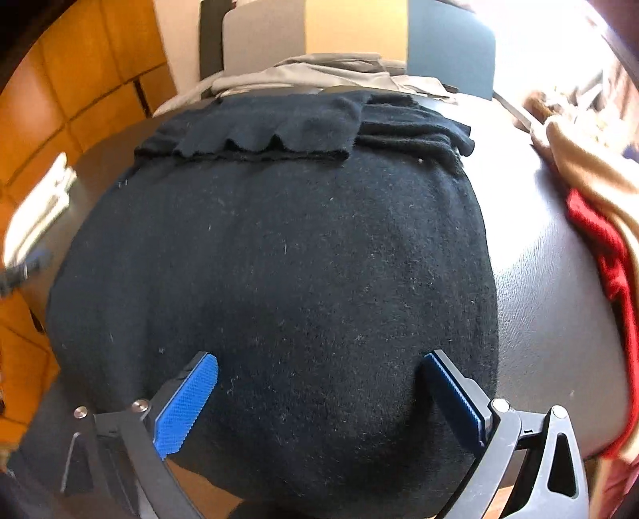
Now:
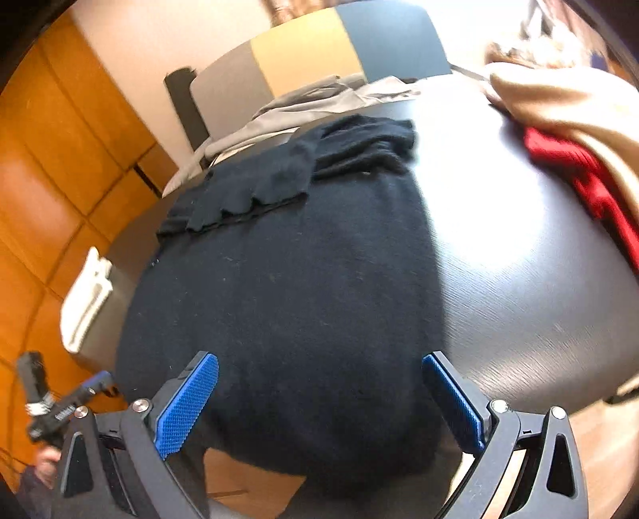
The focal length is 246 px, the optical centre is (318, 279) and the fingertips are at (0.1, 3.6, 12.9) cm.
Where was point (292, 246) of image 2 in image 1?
[315, 211]
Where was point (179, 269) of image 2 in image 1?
[151, 198]
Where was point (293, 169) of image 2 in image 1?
[333, 123]
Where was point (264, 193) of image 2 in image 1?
[289, 136]
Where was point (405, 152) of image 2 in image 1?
[459, 157]
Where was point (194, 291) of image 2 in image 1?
[164, 229]
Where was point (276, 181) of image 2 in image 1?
[308, 128]
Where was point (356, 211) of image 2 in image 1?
[404, 197]
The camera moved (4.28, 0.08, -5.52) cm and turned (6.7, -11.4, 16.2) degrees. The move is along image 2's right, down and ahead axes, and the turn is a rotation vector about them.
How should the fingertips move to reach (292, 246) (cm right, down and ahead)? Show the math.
In image 1: (315, 211)
Lens distortion: small
With the camera's turn undone = (315, 211) rotated by (-6.7, 11.4, -16.2) degrees = (349, 237)
Parallax in x = 349 - 292 = 57 px
Pixels from centre = 349 - 318 = 31 px
Depth = (focal length × move right - pixels from centre × move ahead) / parallax = (246 × 4.28 - 31 × (-5.52)) / 57 = (1052.88 - (-171.12)) / 57 = 1224 / 57 = 21.5 cm
Right of the camera = (x - centre x) × depth / focal length = (292 - 318) × 21.5 / 246 = -2.3 cm
Down from the camera = (y - centre y) × depth / focal length = (246 - 279) × 21.5 / 246 = -2.9 cm
From the fingertips = (right, down, depth) - fingertips = (-2.3, -2.9, 21.5) - (0.1, 3.6, 12.9) = (-2.4, -6.5, 8.6) cm
If I closed now, would that point be between the fingertips? no
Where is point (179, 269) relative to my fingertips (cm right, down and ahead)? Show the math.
In image 1: (151, 198)
Lens distortion: too large to triangulate
Depth by eye ≈ 27.0 cm
Right of the camera ≈ -17.1 cm
Down from the camera ≈ -1.2 cm
From the fingertips = (right, down, depth) - fingertips = (-17.1, -1.2, 27.0) - (0.1, 3.6, 12.9) = (-17.2, -4.8, 14.1) cm
If I closed now, would that point be between the fingertips? no
